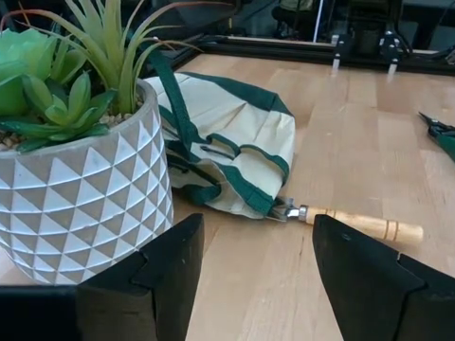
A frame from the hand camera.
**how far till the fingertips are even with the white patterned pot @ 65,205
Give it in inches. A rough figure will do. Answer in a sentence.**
The forward offset of the white patterned pot @ 65,205 from the gripper's fingertips along the approach axis is 2 inches.

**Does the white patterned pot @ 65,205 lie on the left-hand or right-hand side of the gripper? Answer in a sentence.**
Measured against the claw, the white patterned pot @ 65,205 lies left.

